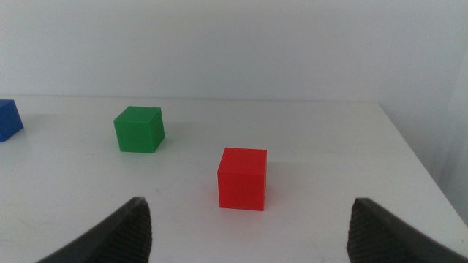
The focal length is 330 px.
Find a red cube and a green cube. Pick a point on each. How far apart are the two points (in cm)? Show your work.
Red cube: pixel (243, 165), depth ≈ 35.8 cm
Green cube: pixel (139, 121), depth ≈ 45.7 cm
Gap across the image ≈ 14.9 cm
Depth gap = 45.7 - 35.8 = 9.9 cm
Distance = √(gap across the image² + depth gap²) = √(14.9² + 9.9²) = 17.9 cm
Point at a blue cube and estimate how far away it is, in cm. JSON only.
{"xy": [10, 120], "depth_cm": 52.1}
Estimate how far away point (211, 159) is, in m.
0.462
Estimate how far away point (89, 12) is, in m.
0.598
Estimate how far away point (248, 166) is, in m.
0.355
